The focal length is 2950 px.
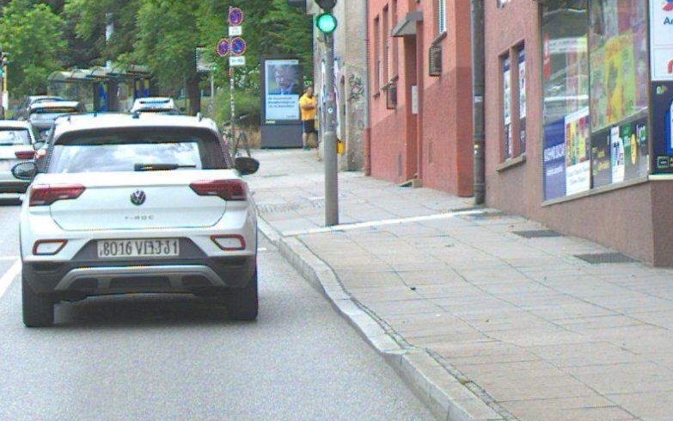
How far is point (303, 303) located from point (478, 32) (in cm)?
1634

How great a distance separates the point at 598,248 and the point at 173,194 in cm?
806

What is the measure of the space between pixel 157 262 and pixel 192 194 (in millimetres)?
543

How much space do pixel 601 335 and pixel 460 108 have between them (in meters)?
23.7

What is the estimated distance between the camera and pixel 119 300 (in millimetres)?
20974

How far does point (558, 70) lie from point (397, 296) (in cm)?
935

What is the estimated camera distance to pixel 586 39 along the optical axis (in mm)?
31774

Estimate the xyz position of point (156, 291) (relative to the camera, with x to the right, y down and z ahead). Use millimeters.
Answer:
(-1276, 570, 20910)

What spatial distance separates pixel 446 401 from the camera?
607 inches

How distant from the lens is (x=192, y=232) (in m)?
20.8

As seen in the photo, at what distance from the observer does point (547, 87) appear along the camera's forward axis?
34.1m

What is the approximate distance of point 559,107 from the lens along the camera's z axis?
32.6m

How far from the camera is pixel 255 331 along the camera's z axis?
70.7ft

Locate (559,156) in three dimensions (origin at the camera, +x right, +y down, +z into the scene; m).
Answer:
(2.46, -0.59, 32.53)

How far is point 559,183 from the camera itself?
107 feet

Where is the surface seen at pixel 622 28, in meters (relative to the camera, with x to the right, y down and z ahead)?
(2.73, -1.72, 28.19)

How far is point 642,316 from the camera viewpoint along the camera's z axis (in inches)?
801
